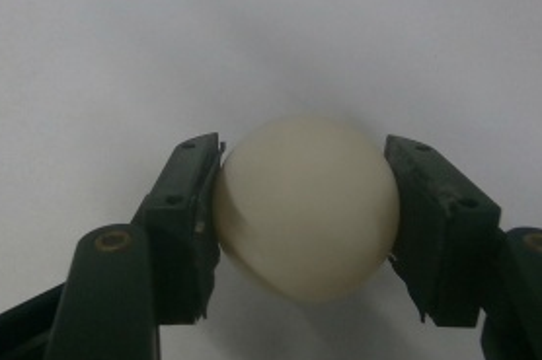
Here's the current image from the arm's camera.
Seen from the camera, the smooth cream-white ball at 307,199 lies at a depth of three inches.
